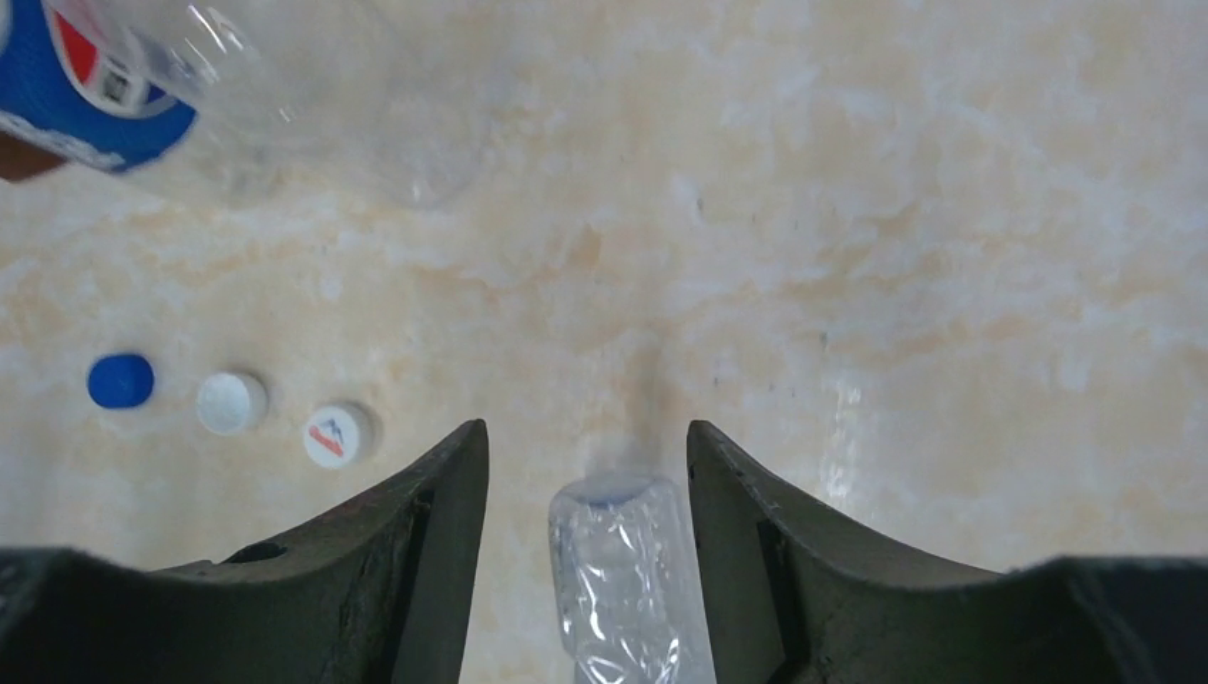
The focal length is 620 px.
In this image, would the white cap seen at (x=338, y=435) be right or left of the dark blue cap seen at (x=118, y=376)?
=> Right.
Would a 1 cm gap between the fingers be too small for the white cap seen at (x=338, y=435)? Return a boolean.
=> True
